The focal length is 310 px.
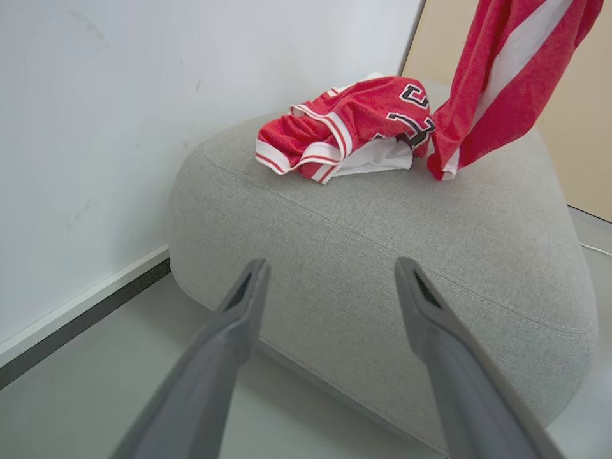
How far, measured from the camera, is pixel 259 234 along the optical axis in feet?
1.201

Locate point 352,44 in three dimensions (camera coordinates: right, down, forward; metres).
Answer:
(0.138, -0.548, 0.932)

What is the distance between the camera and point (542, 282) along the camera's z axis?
30.4 cm

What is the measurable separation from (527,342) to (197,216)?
392mm

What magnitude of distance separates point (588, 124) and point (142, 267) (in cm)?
147.2

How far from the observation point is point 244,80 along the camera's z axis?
615 mm

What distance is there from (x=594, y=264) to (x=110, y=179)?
1.374 meters

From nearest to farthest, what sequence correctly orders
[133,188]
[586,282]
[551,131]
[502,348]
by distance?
1. [502,348]
2. [586,282]
3. [133,188]
4. [551,131]

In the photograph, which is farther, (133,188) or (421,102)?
(133,188)

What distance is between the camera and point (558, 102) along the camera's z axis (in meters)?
1.068

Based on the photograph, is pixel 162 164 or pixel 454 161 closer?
pixel 454 161

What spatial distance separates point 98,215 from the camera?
469 millimetres

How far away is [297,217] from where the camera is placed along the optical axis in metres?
0.353

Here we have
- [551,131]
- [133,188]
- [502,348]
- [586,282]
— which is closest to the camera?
[502,348]

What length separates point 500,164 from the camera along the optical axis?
0.458m

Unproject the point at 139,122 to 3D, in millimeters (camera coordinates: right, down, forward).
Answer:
(-239, -154, 463)

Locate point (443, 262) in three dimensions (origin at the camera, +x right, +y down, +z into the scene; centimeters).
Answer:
(14.3, 3.4, 31.5)

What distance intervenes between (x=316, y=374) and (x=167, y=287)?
14.14 inches

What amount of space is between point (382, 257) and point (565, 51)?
245 mm

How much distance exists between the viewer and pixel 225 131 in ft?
1.459

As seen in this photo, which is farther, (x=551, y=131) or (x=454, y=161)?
(x=551, y=131)

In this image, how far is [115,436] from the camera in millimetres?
411

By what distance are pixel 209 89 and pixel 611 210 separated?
4.933 feet
